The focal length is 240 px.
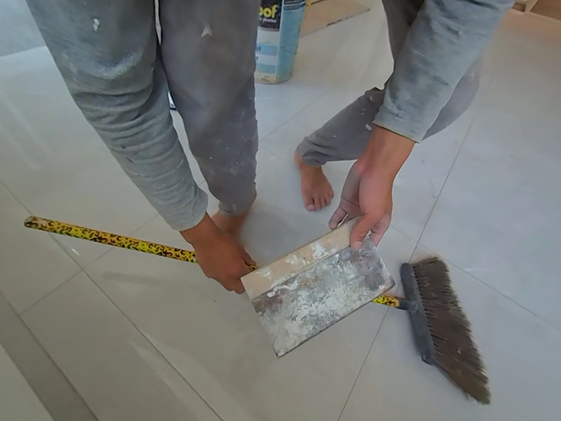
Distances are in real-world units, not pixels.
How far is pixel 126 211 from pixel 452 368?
0.856 meters

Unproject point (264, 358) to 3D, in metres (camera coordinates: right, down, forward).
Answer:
(-0.031, 0.290, 0.471)

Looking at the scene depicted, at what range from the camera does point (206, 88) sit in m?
0.277

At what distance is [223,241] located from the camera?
1.421 ft

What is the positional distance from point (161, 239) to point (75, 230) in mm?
207

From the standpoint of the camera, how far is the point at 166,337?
1.618 ft

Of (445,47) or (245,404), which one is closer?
(445,47)

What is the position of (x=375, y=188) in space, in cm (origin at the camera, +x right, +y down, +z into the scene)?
(12.9, -2.9, 32.4)

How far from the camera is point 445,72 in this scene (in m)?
0.283

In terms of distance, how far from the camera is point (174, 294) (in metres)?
0.547

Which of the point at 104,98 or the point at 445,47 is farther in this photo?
the point at 445,47

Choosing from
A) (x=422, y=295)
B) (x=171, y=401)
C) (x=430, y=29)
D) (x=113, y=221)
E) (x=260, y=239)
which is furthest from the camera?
(x=260, y=239)

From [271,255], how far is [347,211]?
508 mm

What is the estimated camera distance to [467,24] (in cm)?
25.8

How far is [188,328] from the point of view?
507mm

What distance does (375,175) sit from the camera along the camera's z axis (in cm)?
32.6

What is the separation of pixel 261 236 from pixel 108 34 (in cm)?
70.5

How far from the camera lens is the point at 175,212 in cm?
35.9

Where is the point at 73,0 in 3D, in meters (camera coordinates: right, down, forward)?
(-0.150, -0.152, 0.174)

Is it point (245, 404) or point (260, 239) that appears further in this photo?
point (260, 239)

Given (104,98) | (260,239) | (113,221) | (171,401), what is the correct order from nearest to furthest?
(104,98)
(171,401)
(113,221)
(260,239)

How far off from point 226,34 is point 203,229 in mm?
282

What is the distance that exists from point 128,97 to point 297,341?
34.8cm
